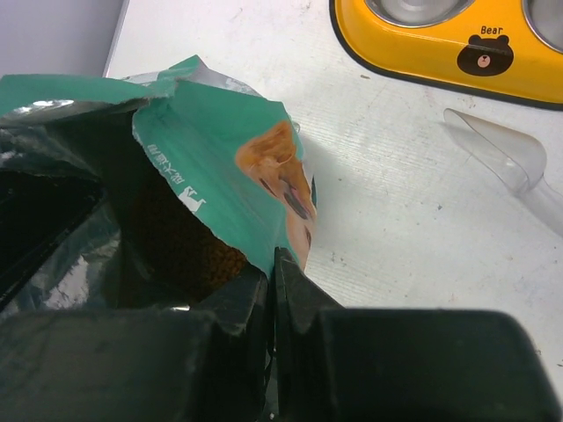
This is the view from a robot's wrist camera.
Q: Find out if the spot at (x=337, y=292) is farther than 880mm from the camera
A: No.
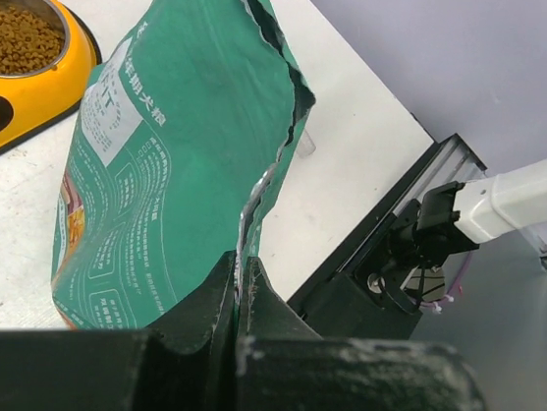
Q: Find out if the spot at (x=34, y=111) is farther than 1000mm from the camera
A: No.
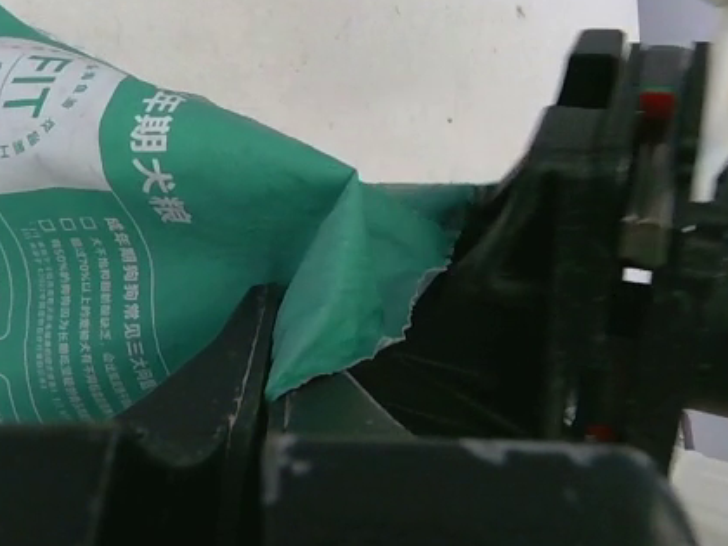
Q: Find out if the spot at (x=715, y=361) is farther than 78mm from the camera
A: Yes.
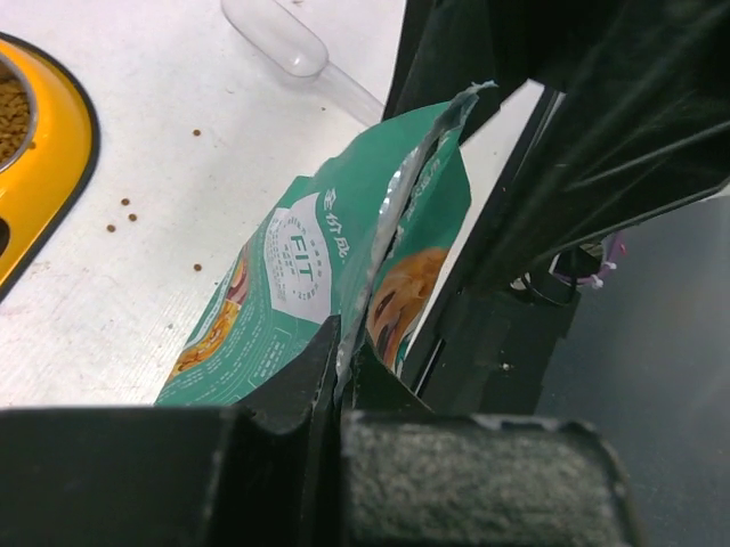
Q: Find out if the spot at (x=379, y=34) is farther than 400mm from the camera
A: Yes.
